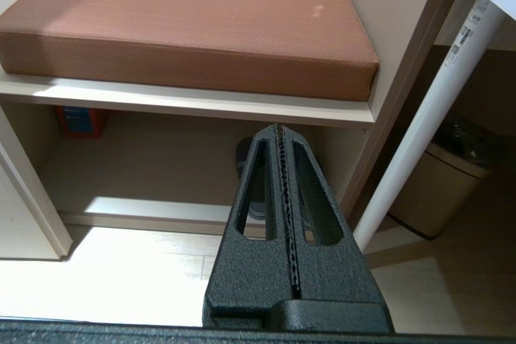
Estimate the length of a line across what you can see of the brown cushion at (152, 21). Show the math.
True size ≈ 65.0 cm
Opposite edges: (7, 10), (367, 38)
Apparent size = √((367 − 7)² + (38 − 10)²) = 361 px
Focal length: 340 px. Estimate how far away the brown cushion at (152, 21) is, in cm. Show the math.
Depth = focal length × true size / apparent size = 340 × 65.0 / 361 = 61.2 cm
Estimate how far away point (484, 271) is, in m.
0.867
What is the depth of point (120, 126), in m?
1.044
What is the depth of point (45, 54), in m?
0.593
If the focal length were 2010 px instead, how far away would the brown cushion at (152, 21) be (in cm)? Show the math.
Depth = focal length × true size / apparent size = 2010 × 65.0 / 361 = 361.9 cm
